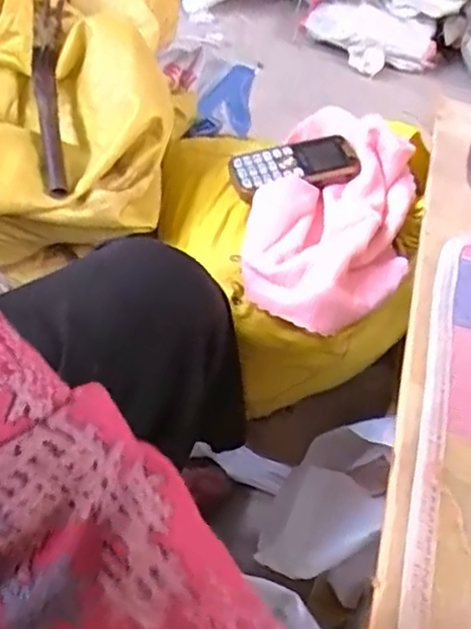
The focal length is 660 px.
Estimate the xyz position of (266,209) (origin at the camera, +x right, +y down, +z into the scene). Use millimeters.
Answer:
(30, -97, 638)

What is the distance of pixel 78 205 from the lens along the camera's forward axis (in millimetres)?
609

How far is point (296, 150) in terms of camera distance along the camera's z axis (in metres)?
0.67

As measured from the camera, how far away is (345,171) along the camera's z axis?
671mm

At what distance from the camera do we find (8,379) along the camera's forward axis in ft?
0.79

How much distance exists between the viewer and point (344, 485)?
0.68 m

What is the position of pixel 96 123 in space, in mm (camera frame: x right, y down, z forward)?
(-126, -173, 638)

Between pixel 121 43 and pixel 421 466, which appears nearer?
pixel 421 466

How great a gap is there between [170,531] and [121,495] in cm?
2.5

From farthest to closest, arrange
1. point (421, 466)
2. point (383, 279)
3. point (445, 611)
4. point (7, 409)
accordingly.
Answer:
point (383, 279)
point (421, 466)
point (445, 611)
point (7, 409)

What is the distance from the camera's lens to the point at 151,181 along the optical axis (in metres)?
0.64

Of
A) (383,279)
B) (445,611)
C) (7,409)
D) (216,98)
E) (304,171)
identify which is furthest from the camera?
(216,98)

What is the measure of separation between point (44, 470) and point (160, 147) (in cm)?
45.1

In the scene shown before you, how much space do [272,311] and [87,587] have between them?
36.8 cm

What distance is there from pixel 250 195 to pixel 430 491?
0.37 m

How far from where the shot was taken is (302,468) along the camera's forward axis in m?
0.70

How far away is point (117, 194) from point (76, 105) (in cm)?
10.9

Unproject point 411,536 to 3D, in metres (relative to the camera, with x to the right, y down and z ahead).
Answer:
(0.099, 0.124, 0.354)

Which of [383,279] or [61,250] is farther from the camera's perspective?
[61,250]

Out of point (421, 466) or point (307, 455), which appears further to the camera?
point (307, 455)

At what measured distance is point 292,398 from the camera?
0.66m

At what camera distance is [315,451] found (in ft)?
2.28

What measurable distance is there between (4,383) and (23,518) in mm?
55
